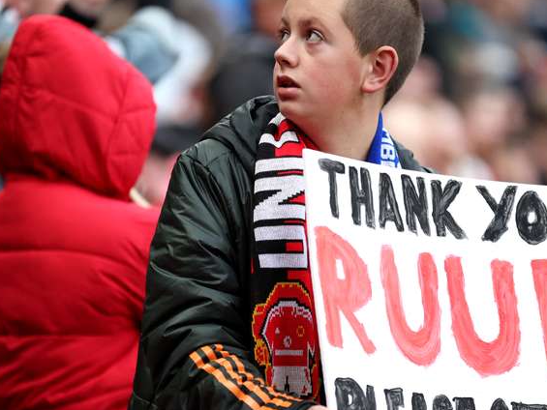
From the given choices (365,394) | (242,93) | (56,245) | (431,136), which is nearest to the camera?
(365,394)

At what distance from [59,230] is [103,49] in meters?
0.46

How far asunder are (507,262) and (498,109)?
14.1 metres

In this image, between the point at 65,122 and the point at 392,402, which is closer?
the point at 392,402

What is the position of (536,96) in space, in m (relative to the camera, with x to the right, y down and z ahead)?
(2.15, -0.89, 22.37)

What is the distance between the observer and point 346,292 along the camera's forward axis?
4.00 m

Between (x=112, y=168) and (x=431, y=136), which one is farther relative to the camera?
(x=431, y=136)

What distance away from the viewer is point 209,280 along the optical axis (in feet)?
13.9

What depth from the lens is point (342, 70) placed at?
4435mm

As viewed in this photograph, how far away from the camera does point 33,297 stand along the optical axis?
5.43m

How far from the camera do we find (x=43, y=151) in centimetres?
551

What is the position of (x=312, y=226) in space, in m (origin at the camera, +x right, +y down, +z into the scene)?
(0.06, 0.03, 4.00)

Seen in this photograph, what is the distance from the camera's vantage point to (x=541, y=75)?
2295cm

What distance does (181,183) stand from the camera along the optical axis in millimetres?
4415

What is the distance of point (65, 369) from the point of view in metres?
5.38

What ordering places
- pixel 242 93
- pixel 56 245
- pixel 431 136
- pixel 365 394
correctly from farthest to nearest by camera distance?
pixel 431 136 > pixel 242 93 > pixel 56 245 > pixel 365 394

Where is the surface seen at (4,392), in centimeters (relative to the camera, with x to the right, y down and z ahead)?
(-53, 37, 546)

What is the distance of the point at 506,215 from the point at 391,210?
0.30 m

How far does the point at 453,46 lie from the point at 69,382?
50.0 ft

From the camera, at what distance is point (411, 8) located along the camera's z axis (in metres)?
4.66

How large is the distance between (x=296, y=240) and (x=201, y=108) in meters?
7.69

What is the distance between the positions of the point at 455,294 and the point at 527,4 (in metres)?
21.0

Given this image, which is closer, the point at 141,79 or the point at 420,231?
the point at 420,231
